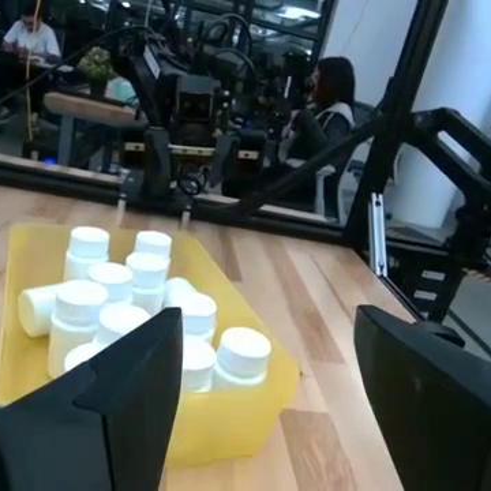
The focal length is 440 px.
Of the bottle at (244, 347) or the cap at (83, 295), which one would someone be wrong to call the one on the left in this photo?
The bottle.
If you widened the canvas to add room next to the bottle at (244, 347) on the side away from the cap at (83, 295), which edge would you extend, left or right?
Right.
